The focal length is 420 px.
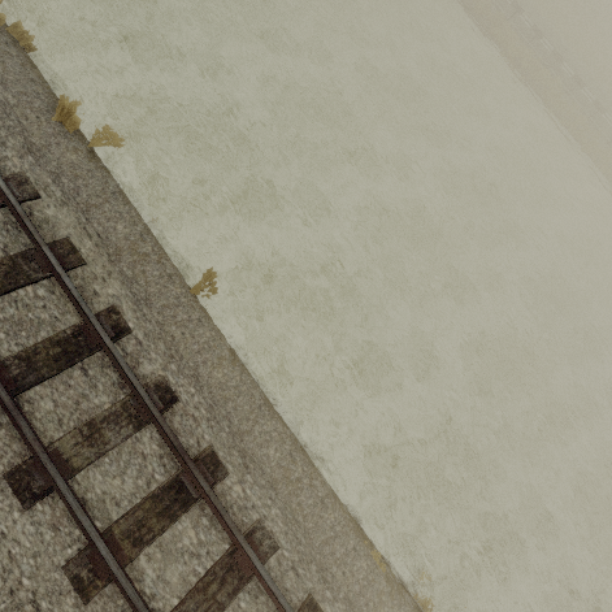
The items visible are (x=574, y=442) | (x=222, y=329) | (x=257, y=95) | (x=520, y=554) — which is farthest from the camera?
(x=574, y=442)

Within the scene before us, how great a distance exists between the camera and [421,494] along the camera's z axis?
10132mm

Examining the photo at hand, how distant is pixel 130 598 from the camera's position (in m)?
5.14

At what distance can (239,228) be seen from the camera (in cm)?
1054

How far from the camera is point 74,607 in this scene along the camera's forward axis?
496 cm

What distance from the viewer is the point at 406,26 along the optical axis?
823 inches

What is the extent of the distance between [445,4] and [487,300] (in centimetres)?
1996

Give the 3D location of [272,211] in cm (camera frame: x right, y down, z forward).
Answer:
(-98, -260, 1139)

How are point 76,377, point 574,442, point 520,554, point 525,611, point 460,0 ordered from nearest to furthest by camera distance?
1. point 76,377
2. point 525,611
3. point 520,554
4. point 574,442
5. point 460,0

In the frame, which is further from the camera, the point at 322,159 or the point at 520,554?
the point at 322,159

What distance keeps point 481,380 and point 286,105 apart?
1057cm

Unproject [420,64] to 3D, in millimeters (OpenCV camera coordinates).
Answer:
(5181, -11208, 19958)

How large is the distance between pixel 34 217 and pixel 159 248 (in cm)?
216

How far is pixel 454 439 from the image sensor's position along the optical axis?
1142cm

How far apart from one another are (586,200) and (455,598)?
2197 centimetres

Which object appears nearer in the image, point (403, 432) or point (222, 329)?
point (222, 329)

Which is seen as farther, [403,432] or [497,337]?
[497,337]

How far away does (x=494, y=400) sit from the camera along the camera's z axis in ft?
42.4

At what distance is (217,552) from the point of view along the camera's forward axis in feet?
20.1

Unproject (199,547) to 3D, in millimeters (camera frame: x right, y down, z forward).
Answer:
(-1600, 3583, 6020)

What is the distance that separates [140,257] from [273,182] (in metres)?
5.54
